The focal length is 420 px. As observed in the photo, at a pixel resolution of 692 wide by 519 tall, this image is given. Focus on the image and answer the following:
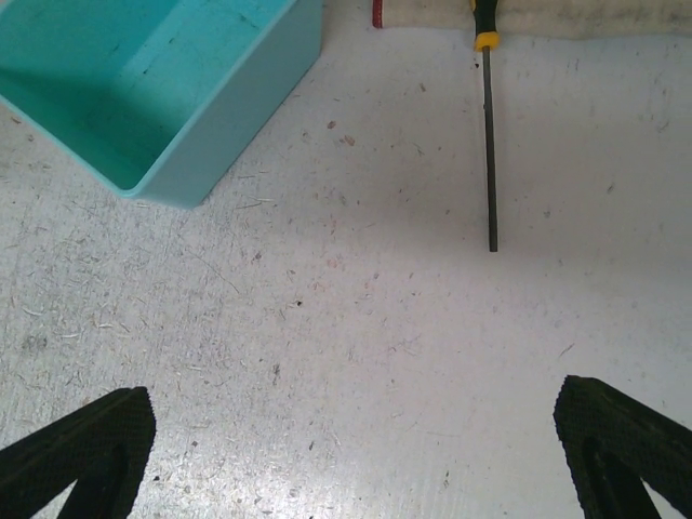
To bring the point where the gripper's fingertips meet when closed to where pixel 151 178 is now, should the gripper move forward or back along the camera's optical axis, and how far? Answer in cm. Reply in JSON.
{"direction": "forward", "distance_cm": 8.6}

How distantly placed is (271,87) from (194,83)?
0.065 metres

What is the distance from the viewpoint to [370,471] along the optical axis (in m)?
0.232

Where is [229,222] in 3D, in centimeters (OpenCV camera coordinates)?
(-6.7, -2.1, 24.9)

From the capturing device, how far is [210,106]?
0.594 ft

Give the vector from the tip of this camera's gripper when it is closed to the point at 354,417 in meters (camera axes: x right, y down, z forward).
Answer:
(0.005, 0.057, 0.140)

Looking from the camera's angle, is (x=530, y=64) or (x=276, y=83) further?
(x=530, y=64)

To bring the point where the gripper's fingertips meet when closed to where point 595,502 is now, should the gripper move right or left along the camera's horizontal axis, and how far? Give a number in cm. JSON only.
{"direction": "right", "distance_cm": 4.8}

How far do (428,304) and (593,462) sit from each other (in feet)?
0.526

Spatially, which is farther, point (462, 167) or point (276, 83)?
point (462, 167)

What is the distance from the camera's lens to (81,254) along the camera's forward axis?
24.8 centimetres

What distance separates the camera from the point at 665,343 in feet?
0.775

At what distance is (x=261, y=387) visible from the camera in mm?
238

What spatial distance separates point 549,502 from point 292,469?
5.64 inches

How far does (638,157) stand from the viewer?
247 mm

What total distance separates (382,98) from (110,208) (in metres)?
0.177

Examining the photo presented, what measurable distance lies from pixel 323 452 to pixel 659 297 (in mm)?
211

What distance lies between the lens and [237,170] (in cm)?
25.2

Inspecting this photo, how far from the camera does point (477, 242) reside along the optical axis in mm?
244

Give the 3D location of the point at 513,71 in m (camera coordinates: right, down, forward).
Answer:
(0.104, -0.113, 0.254)

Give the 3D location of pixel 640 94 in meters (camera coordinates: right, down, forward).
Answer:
(0.180, -0.098, 0.251)

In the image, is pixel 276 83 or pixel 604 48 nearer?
pixel 276 83

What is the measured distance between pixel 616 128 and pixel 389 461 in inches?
9.30

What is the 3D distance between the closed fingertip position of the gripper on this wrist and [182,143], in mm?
138

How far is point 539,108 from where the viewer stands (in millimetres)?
251
